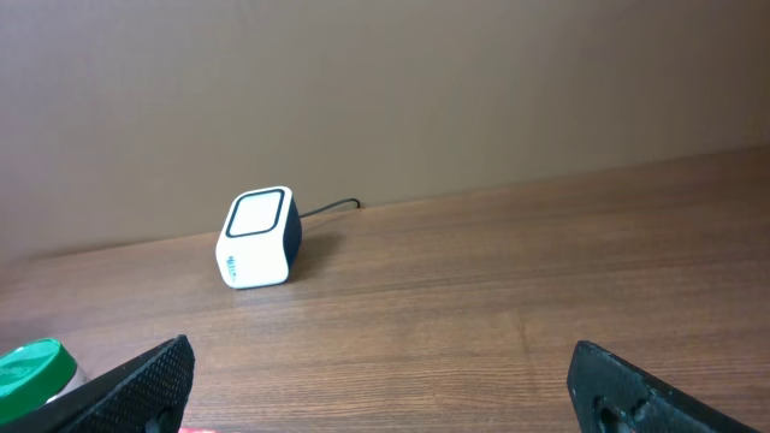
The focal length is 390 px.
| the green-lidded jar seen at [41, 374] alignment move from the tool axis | Left 10.0 inches, down 6.2 inches |
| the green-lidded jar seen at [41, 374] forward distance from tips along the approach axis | 5.5 inches |
